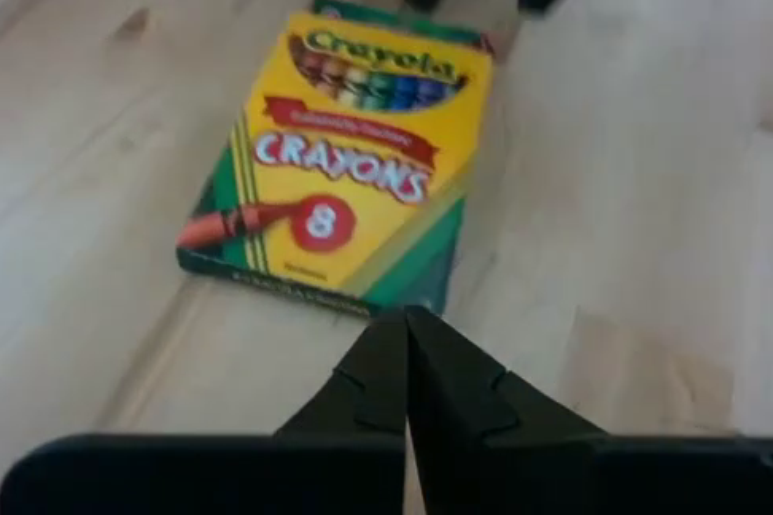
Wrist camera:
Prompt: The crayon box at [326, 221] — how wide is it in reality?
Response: 6.2 centimeters

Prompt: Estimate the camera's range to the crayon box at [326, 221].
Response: 12.3 centimeters

